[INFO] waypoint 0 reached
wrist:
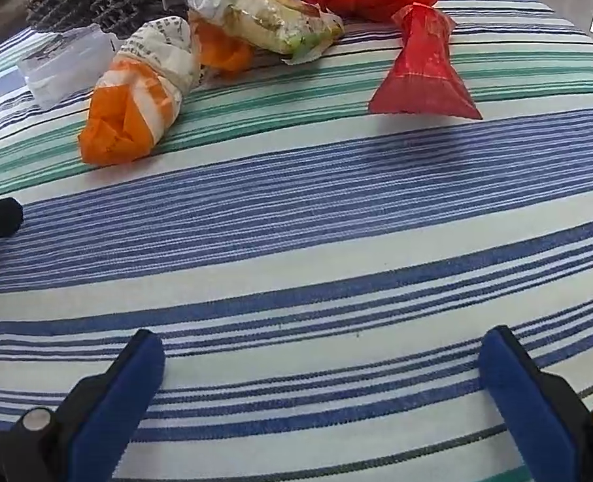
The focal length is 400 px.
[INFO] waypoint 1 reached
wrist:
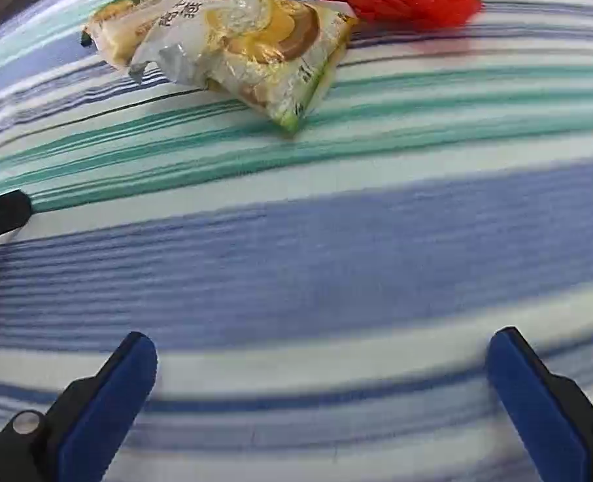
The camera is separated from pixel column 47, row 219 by six inches.
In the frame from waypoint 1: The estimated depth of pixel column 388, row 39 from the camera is seven inches.
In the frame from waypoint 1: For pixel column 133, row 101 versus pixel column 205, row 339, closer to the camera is pixel column 205, row 339.
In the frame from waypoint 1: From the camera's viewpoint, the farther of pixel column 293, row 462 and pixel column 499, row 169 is pixel column 499, row 169.
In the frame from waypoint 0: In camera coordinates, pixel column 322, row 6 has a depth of nine inches.
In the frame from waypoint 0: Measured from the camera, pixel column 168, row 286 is five inches away.
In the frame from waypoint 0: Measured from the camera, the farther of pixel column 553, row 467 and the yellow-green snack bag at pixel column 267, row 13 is the yellow-green snack bag at pixel column 267, row 13.
